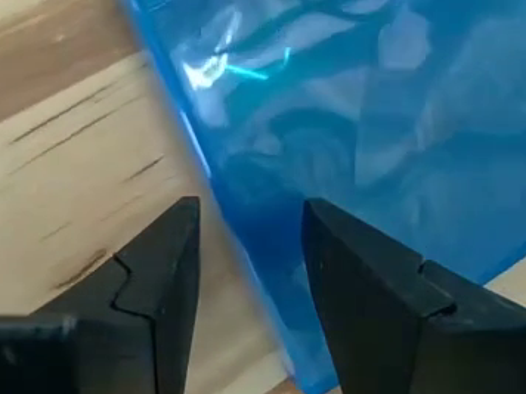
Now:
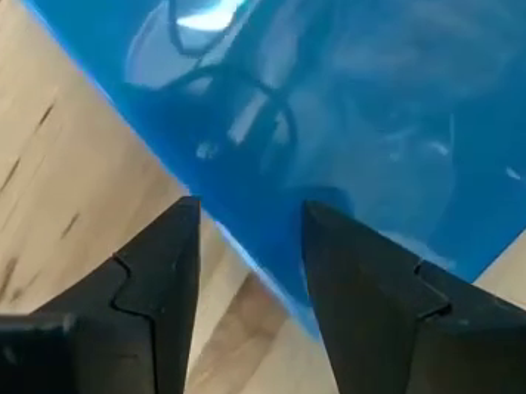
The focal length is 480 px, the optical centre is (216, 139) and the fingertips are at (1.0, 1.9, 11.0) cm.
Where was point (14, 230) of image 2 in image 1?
[118, 221]
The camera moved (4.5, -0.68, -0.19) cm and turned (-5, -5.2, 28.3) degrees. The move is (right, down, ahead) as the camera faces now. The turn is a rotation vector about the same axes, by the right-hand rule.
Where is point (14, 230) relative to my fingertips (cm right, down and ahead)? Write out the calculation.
In image 1: (118, 221)
Lens distortion: small
With the camera's turn undone = (118, 221) rotated by (5, 5.2, -28.3) degrees = (201, 205)
Shift in x = 201 − 14 = 187 px
Pixels from centre = 201 − 216 = -15 px
Depth = (focal length × move right − pixels from centre × move ahead) ÷ shift = (480 × 4.5 − (-15) × (-0.19)) ÷ 187 = (2160 − 2.85) ÷ 187 = 2157.15 ÷ 187 = 11.5 cm
Right of the camera = (x − centre x) × depth ÷ focal length = (14 − 216) × 11.5 ÷ 480 = -4.8 cm
Down from the camera = (y − centre y) × depth ÷ focal length = (230 − 139) × 11.5 ÷ 480 = 2.2 cm
From the fingertips = (right, down, depth) − fingertips = (-4.8, 2.2, 11.5) − (1.0, 1.9, 11.0) = (-5.8, 0.3, 0.5) cm
Would the fingertips close on that exact spot? no
